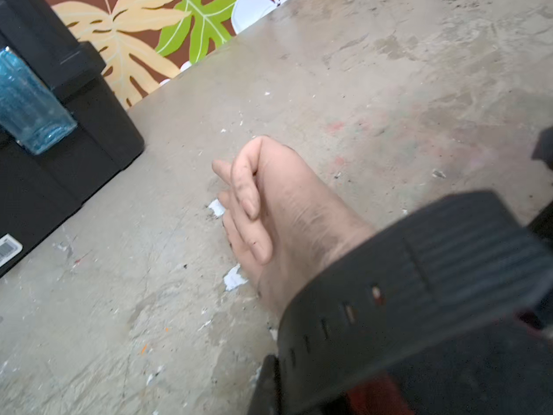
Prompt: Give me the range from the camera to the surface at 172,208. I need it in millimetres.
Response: 278 millimetres, roughly.

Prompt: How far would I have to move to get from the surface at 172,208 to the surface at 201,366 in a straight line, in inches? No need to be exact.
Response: It's about 6 inches.

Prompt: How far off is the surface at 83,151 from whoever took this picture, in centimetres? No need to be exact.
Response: Close to 31 centimetres.

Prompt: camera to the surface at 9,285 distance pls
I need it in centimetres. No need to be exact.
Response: I'd estimate 28 centimetres.

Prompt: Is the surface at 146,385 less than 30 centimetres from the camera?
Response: yep

